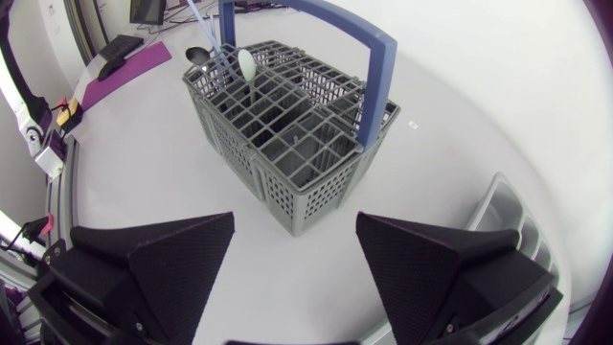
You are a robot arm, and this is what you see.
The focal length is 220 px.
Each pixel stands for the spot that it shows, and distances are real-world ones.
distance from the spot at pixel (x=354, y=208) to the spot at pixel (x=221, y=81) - 223 mm
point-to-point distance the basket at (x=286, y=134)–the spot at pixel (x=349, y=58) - 433 mm
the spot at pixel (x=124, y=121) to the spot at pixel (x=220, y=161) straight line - 287 mm
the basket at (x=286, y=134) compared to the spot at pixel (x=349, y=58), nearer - the basket at (x=286, y=134)
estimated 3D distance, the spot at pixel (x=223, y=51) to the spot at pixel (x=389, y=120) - 212 mm
